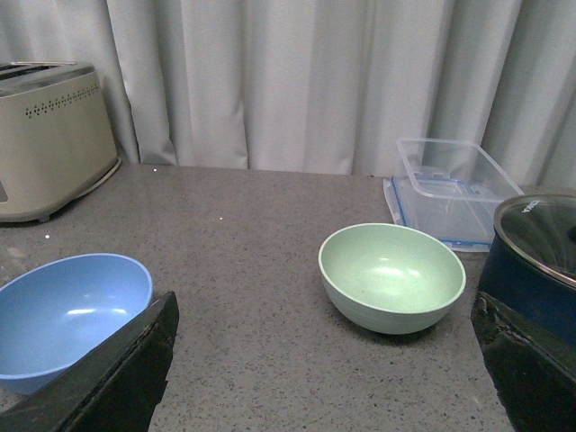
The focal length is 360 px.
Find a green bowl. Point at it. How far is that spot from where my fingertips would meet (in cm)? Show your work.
Where the fingertips would meet: at (316, 301), depth ≈ 10.0 cm
Green bowl: at (392, 279), depth ≈ 39.4 cm
Ahead = object depth − fingertip depth = 39.4 − 10.0 = 29.4 cm
Right of the fingertips ≈ 10.7 cm
Down from the fingertips ≈ 4.2 cm
Distance = √(ahead² + right² + down²) = √(29.4² + 10.7² + 4.2²) = 31.6 cm
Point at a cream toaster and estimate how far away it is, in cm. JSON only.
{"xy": [57, 141], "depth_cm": 52.0}
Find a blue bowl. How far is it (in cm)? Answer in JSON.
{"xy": [63, 308], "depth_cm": 34.8}
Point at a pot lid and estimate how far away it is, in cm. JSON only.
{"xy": [535, 224], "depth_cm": 36.0}
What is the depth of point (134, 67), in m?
0.583
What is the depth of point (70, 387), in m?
0.065
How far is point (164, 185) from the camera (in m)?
0.628
